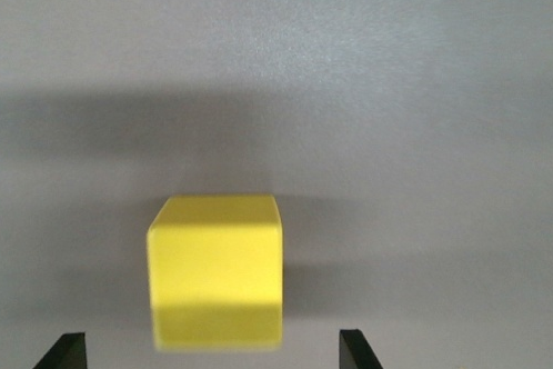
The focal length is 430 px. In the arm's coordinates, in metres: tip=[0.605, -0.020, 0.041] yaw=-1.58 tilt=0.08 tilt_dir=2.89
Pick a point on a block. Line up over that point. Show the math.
Block: at (214, 269)
Going straight down, the gripper lands at: (213, 338)
Gap right in the picture ≈ 0.002 m
Gap up in the picture ≈ 0.031 m
Picture right, in the arm's axes = (cos(yaw), sin(yaw)) = (cos(-1.58), sin(-1.58)) = (-0.009, -1.000)
Picture up, in the arm's axes = (-sin(yaw), cos(yaw)) = (1.000, -0.009)
Move = gap right × picture right + gap up × picture up = 0.002 × (-0.009, -1.000) + 0.031 × (1.000, -0.009) = (0.031, -0.002) m
Target = tip + move = (0.605, -0.020) + (0.031, -0.002) = (0.636, -0.022) m
Length of the move = √(0.031² + (-0.002)²) = 0.031 m
Already lined up (within 0.02 m)? 0.031 ≥ 0.02, so no
